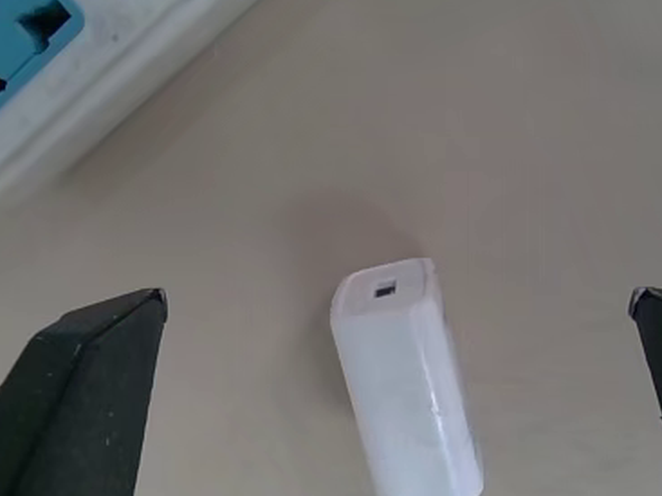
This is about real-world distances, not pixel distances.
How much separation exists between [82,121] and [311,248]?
0.059 m

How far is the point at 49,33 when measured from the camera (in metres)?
0.142

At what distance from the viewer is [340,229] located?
16.9cm

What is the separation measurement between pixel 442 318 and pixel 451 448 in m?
0.027

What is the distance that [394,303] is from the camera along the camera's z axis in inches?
5.55

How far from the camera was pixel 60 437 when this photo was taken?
2.61 inches

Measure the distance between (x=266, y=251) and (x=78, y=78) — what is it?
5.8cm

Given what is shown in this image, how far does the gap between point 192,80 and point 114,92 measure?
2.6 cm

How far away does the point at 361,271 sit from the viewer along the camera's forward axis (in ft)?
0.541

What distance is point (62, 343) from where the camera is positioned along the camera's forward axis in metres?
0.076

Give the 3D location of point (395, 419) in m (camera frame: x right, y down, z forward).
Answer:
(0.013, 0.035, 0.142)

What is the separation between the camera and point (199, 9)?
5.42 inches

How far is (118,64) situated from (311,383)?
87mm

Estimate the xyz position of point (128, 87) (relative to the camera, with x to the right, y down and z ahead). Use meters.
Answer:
(-0.043, -0.034, 0.150)

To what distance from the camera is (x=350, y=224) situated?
168 millimetres

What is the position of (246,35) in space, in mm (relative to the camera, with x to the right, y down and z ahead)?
(-19, -49, 163)

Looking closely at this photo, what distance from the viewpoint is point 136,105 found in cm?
16.7
